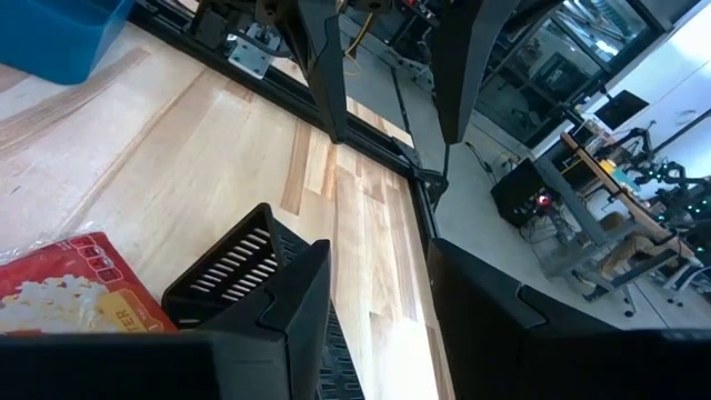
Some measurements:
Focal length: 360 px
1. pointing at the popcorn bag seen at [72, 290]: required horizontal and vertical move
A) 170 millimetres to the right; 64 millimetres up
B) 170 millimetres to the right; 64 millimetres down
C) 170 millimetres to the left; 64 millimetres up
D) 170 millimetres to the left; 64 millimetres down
D)
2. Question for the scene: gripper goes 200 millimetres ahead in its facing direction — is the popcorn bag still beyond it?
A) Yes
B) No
B)
